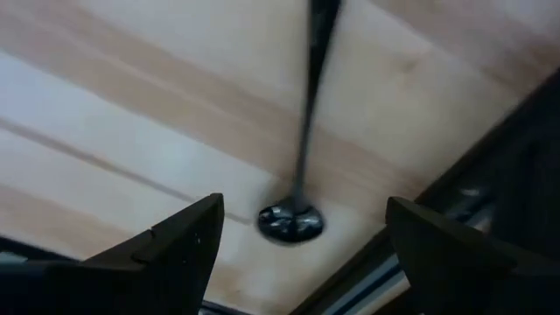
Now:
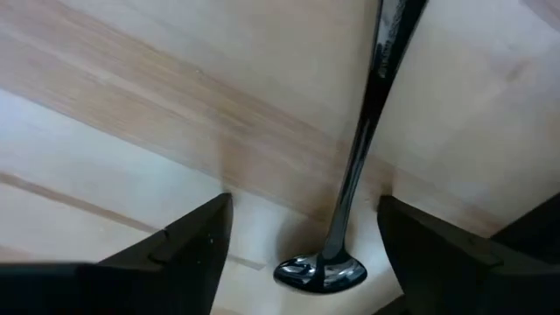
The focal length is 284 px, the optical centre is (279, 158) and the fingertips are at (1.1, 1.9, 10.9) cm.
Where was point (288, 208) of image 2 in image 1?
[263, 170]
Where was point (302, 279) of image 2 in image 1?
[279, 228]
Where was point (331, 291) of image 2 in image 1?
[301, 240]
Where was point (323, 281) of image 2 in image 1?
[296, 230]
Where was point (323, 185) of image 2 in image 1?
[287, 151]
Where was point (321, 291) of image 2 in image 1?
[295, 240]
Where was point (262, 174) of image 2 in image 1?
[241, 142]
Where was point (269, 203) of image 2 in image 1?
[249, 166]
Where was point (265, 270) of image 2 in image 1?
[251, 224]
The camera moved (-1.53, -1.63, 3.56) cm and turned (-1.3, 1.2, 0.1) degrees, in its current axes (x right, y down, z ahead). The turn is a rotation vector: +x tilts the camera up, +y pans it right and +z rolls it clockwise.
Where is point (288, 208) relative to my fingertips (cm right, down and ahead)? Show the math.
Same point in image 1: (263, 170)
Lens distortion: small
With the camera's turn undone = (263, 170) rotated by (1.3, -1.2, -0.1) degrees = (257, 164)
Shift in y = 164 - 208 = -44 px
Pixels from centre = 164 - 158 = 6 px
Depth = (focal length * move down - pixels from centre * move ahead) / shift = (284 * (-1.63) - 6 * 3.56) / (-44) = (-462.92 - 21.36) / (-44) = -484.28 / (-44) = 11.0 cm
Right of the camera = (x - centre x) * depth / focal length = (288 - 279) * 11.0 / 284 = 0.3 cm
Down from the camera = (y - centre y) * depth / focal length = (208 - 158) * 11.0 / 284 = 1.9 cm
From the fingertips = (right, down, depth) - fingertips = (0.3, 1.9, 11.0) - (1.1, 1.9, 10.9) = (-0.8, 0.0, 0.1) cm
Would the fingertips close on that exact spot? yes
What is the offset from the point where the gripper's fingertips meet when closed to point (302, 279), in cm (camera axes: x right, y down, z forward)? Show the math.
Same point in image 1: (279, 228)
Lens distortion: small
With the camera's turn undone = (279, 228) rotated by (1.3, -1.2, -0.1) degrees = (273, 221)
Shift in y = 221 - 279 = -58 px
Pixels from centre = 221 - 158 = 63 px
Depth = (focal length * move down - pixels from centre * move ahead) / shift = (284 * (-1.63) - 63 * 3.56) / (-58) = (-462.92 - 224.28) / (-58) = -687.2 / (-58) = 11.8 cm
Right of the camera = (x - centre x) * depth / focal length = (302 - 279) * 11.8 / 284 = 1.0 cm
Down from the camera = (y - centre y) * depth / focal length = (279 - 158) * 11.8 / 284 = 5.0 cm
From the fingertips = (right, down, depth) - fingertips = (1.0, 5.0, 11.8) - (1.1, 1.9, 10.9) = (-0.1, 3.1, 0.9) cm
Would the fingertips close on that exact spot? no
